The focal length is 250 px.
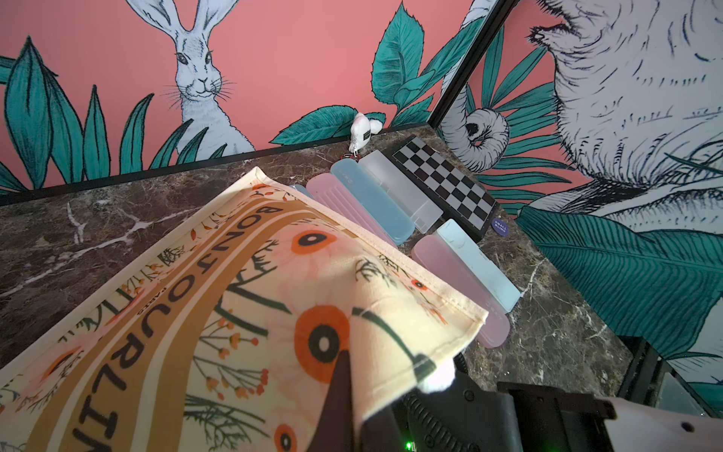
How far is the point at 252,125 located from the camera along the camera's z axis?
0.512 meters

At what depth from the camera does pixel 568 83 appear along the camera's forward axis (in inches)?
21.99

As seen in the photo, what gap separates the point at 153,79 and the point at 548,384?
79.1 centimetres

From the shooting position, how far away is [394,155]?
2.019ft

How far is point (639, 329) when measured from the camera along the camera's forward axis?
22.88 inches

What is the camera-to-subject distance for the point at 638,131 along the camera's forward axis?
49.5cm

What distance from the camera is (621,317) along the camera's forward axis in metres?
0.601

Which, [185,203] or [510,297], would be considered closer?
[185,203]

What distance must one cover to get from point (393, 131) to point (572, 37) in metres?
0.425

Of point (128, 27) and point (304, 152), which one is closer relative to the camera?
point (128, 27)

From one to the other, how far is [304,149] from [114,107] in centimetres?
31.4

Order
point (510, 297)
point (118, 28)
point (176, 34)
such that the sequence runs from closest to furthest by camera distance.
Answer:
point (118, 28) < point (176, 34) < point (510, 297)

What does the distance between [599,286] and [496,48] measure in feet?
2.014

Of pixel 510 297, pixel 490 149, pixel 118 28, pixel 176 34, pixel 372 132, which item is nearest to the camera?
pixel 118 28

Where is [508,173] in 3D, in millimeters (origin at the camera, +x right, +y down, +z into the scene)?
(436, -122, 718)

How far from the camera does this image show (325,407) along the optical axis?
6.5 cm

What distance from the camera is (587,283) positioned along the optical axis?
0.635 metres

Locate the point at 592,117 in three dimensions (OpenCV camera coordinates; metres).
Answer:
(0.511, -0.204, 0.542)

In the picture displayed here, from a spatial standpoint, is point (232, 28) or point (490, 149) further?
point (490, 149)

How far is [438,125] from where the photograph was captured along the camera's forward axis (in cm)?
85.1

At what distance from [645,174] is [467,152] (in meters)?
0.392

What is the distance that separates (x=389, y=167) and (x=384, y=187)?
5.6 centimetres

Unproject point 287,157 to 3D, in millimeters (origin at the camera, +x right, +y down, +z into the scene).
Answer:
(-147, -125, 548)
